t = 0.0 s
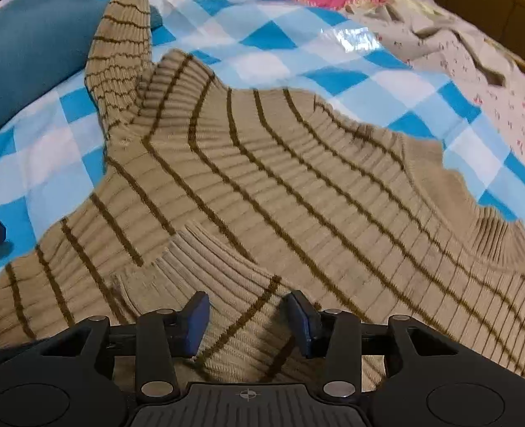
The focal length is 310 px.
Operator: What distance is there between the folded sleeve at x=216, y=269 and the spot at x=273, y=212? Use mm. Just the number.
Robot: 54
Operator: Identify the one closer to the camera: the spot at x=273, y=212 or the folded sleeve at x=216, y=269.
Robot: folded sleeve at x=216, y=269
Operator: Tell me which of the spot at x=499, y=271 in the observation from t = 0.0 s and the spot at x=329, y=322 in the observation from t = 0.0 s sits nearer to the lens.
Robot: spot at x=329, y=322 in the observation from t = 0.0 s
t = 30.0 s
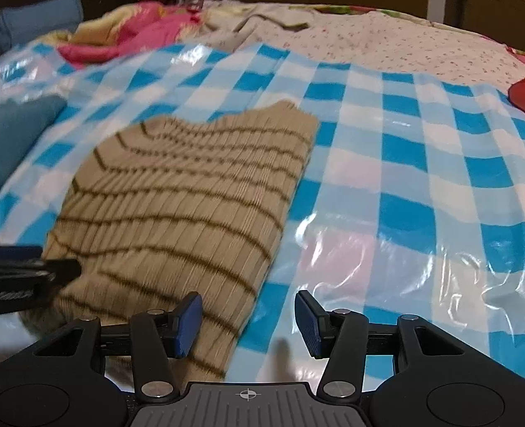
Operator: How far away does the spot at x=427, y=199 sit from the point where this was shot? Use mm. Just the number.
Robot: 275
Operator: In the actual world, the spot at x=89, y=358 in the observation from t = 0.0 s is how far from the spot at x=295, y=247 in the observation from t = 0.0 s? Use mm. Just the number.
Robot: 135
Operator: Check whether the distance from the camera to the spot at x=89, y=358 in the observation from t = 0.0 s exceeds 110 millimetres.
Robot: Nope.
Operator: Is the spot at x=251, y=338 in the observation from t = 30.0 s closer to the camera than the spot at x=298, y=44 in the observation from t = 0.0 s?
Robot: Yep.
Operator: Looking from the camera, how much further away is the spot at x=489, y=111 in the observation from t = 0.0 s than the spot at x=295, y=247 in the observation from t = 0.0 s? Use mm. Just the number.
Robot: 120
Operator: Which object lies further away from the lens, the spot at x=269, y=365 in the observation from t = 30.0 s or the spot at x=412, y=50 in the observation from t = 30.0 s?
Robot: spot at x=412, y=50 in the observation from t = 30.0 s
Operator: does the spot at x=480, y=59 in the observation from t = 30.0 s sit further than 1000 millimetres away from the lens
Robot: Nope.
